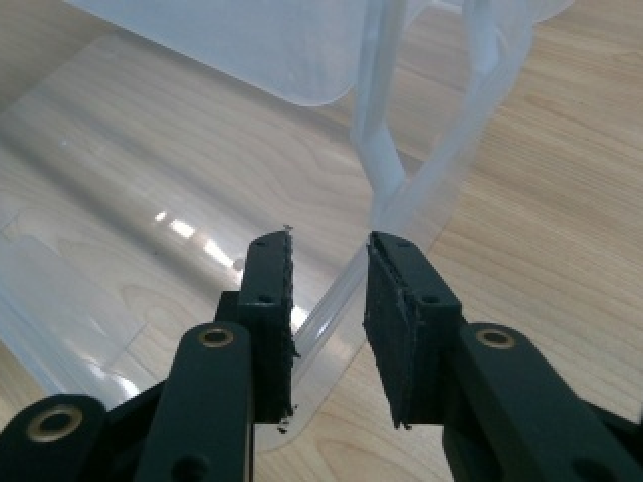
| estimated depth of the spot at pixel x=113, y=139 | 0.28 meters |
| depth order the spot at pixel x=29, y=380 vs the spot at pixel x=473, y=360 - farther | the spot at pixel x=29, y=380 |
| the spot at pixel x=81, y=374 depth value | 0.20 meters |
